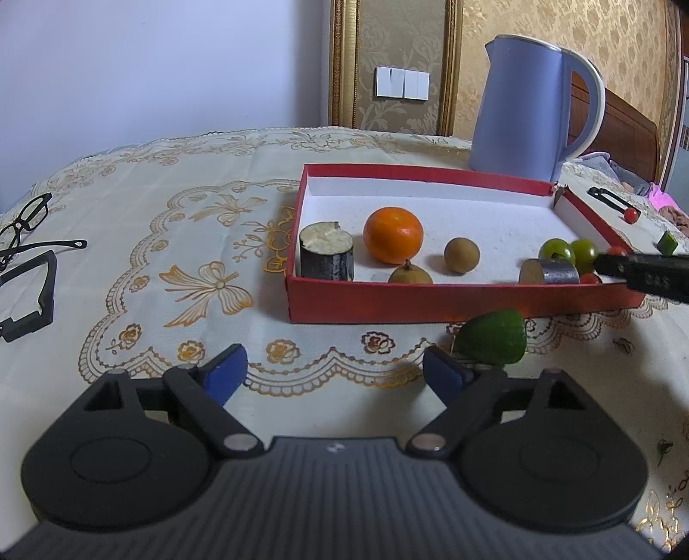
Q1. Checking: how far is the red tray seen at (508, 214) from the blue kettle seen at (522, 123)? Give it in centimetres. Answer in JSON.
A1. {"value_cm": 16.2}

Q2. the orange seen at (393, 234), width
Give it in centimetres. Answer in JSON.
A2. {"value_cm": 4.2}

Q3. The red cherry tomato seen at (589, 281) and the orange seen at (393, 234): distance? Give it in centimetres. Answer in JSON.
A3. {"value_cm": 15.8}

